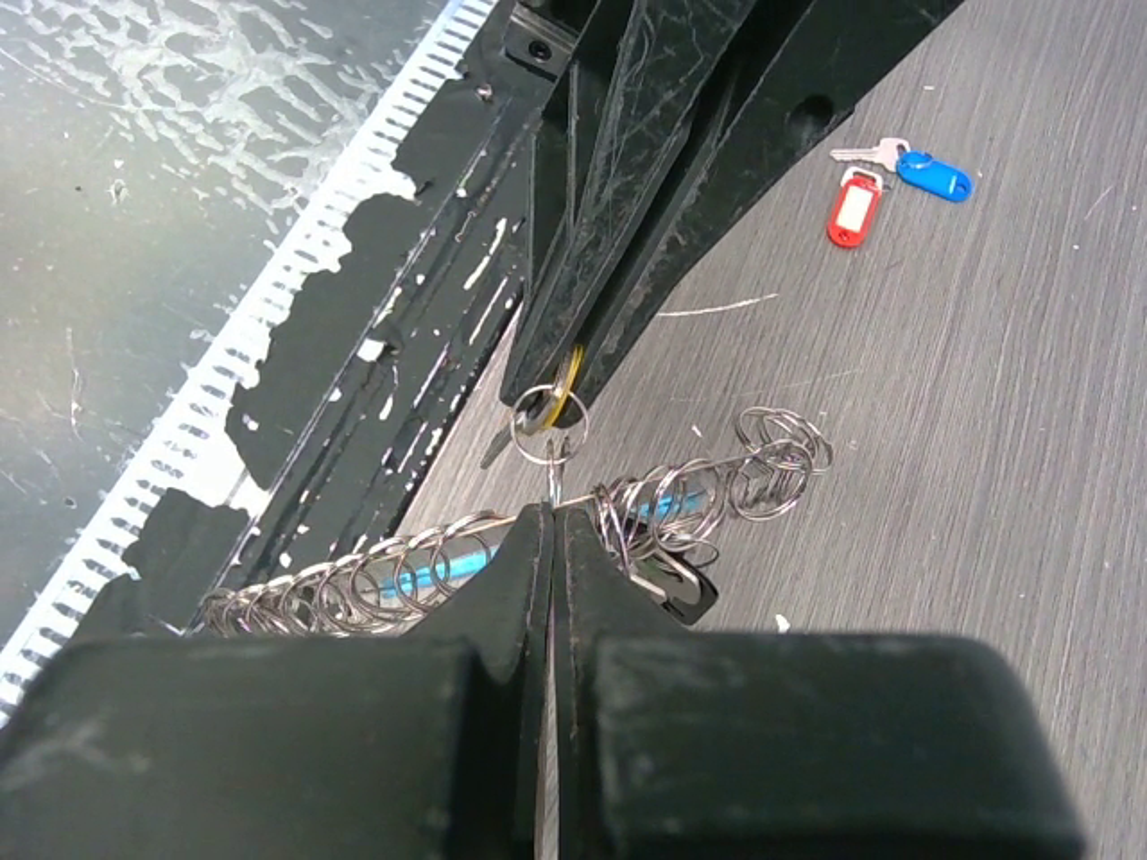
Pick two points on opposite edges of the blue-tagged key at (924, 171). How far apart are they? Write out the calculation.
Physical size ≈ 5.0 cm
Edges: (899, 161), (972, 191)
Size in pixels = √((972 - 899)² + (191 - 161)²) = 79 px
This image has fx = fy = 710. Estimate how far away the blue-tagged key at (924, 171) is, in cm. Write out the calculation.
Depth = focal length · physical size / size in pixels = 710 · 5.0 / 79 = 44.9 cm
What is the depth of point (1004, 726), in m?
0.032
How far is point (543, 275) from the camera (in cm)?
16.7
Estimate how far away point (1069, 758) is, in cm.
34.3
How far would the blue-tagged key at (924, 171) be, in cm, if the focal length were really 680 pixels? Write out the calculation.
Depth = focal length · physical size / size in pixels = 680 · 5.0 / 79 = 43.0 cm
